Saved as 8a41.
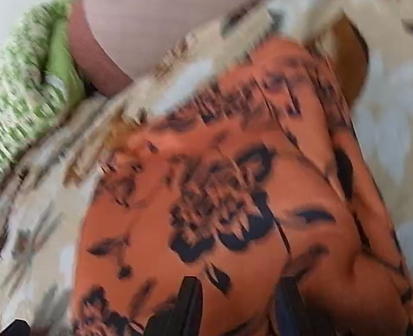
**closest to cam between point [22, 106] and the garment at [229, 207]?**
the garment at [229, 207]

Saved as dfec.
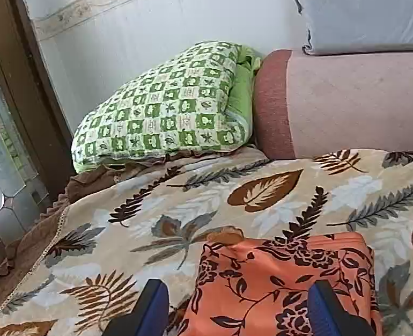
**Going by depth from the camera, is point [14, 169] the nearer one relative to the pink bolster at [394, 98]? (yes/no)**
no

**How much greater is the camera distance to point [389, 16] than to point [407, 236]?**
240 mm

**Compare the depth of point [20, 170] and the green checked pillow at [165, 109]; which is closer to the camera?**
the green checked pillow at [165, 109]

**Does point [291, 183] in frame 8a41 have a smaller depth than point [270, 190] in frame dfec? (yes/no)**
yes

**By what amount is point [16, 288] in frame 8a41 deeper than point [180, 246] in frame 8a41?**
240 mm

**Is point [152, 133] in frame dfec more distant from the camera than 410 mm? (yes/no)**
yes

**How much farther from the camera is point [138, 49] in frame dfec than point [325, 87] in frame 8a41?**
932 mm

